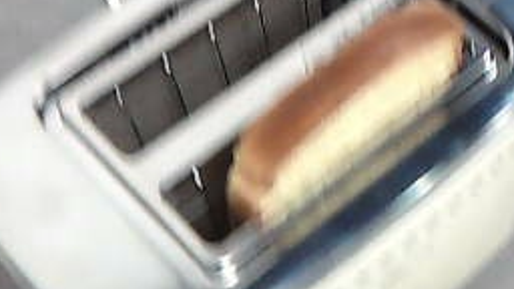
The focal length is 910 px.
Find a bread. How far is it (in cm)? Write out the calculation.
Position in the image: (390, 71)
Endpoints: (229, 196), (460, 19)
Size in pixels = √((460 − 229)² + (196 − 19)²) = 291 px
Actual size ≈ 11.3 cm
Distance from the camera = focal length × actual size / size in pixels = 910 × 11.3 / 291 = 35.3 cm
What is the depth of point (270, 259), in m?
0.336
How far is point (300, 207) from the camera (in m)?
0.345
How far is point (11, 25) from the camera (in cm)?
59.9
